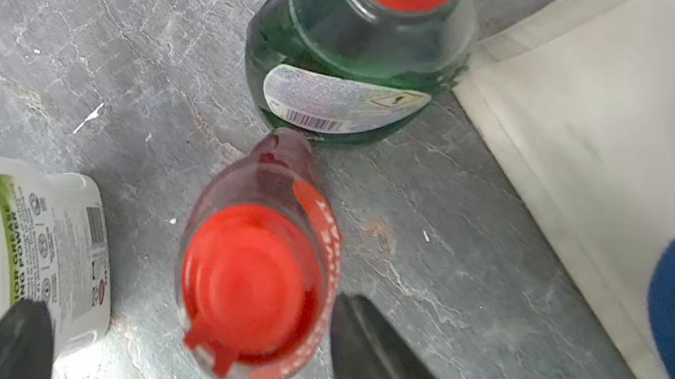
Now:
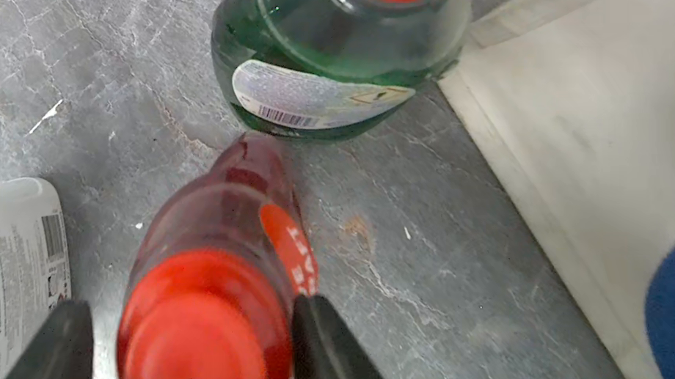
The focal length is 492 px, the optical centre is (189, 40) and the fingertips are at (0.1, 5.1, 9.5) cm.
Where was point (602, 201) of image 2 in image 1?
[609, 204]
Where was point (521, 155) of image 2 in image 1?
[535, 164]
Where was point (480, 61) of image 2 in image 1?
[495, 74]
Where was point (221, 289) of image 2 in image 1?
[267, 228]
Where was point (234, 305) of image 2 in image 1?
[279, 240]
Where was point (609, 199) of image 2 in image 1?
[616, 203]
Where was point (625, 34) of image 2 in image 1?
[625, 49]
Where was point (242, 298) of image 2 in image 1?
[285, 237]
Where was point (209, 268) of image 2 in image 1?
[256, 216]
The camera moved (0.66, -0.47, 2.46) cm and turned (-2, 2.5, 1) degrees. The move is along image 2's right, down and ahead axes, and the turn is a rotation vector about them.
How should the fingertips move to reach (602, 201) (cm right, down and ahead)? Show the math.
Same point in image 1: (609, 204)
Lens distortion: small
With the camera's turn undone = (609, 204) rotated by (2, -2.5, -1) degrees = (572, 173)
Shift in x = 572 - 602 = -30 px
Pixels from centre = 572 - 189 = 383 px
Depth = (focal length * move right - pixels from centre * move ahead) / shift = (492 * 0.66 - 383 * 2.46) / (-30) = (324.72 - 942.18) / (-30) = -617.46 / (-30) = 20.6 cm
Right of the camera ~ 17.4 cm
Down from the camera ~ 6.3 cm
Offset = (right, down, depth) - fingertips = (17.4, 6.3, 20.6) - (0.1, 5.1, 9.5) = (17.3, 1.2, 11.1) cm
Would the fingertips close on that exact spot? no
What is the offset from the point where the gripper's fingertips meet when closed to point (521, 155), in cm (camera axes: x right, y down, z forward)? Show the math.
Same point in image 1: (535, 164)
Lens distortion: small
With the camera's turn undone = (535, 164) rotated by (2, -2.5, -1) degrees = (503, 137)
Shift in x = 503 - 521 = -18 px
Pixels from centre = 503 - 189 = 314 px
Depth = (focal length * move right - pixels from centre * move ahead) / shift = (492 * 0.66 - 314 * 2.46) / (-18) = (324.72 - 772.44) / (-18) = -447.72 / (-18) = 24.9 cm
Right of the camera ~ 16.9 cm
Down from the camera ~ 5.4 cm
Offset = (right, down, depth) - fingertips = (16.9, 5.4, 24.9) - (0.1, 5.1, 9.5) = (16.8, 0.3, 15.4) cm
Would the fingertips close on that exact spot? no
